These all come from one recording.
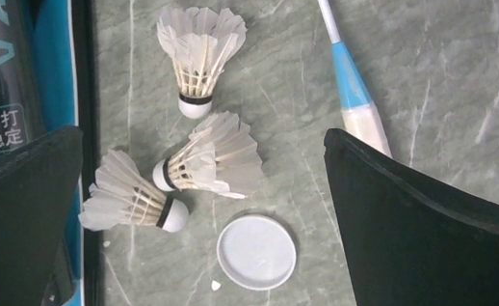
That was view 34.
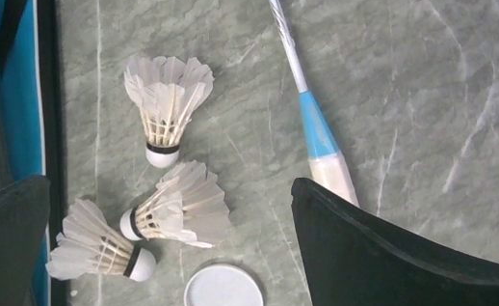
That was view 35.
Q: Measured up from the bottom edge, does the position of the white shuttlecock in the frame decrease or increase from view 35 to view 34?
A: Increase.
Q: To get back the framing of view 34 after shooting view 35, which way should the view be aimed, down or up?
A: Down.
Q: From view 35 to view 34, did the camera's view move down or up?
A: Down.
